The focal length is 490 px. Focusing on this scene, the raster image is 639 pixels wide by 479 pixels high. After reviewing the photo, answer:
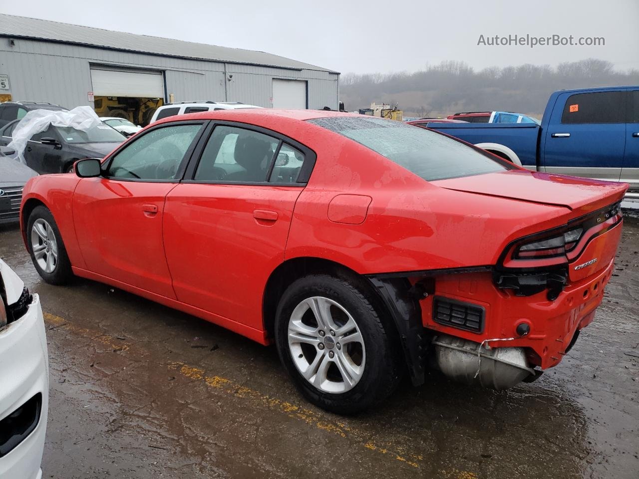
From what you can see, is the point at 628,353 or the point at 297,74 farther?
the point at 297,74

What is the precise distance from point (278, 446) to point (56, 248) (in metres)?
2.97

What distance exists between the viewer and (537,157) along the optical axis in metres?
7.86

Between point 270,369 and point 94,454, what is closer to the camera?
point 94,454

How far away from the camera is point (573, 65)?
53.0 metres

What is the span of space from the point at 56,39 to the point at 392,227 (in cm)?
2315

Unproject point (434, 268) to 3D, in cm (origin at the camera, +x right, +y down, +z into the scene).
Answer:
(49, 12, 209)

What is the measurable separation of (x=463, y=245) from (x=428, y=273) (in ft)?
0.63

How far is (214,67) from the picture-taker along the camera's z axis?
27.9 meters

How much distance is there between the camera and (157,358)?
3.20 meters

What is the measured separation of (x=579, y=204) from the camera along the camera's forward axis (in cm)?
208

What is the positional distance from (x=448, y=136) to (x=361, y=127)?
0.82m

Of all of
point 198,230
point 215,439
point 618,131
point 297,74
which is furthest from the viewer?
point 297,74

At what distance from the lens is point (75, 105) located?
2156cm

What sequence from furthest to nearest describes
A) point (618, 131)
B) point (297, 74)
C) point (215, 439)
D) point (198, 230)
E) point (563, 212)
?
point (297, 74), point (618, 131), point (198, 230), point (215, 439), point (563, 212)

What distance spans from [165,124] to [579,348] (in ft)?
10.7

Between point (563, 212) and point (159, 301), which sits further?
point (159, 301)

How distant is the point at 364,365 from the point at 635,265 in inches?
165

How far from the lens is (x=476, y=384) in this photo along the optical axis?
2.28m

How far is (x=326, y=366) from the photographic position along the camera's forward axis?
8.42ft

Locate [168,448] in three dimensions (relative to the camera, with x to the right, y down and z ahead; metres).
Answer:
(-0.72, 0.99, 2.33)

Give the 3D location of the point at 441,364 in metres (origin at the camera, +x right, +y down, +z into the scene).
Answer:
(0.57, 0.59, 2.30)

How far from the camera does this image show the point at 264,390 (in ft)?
9.28
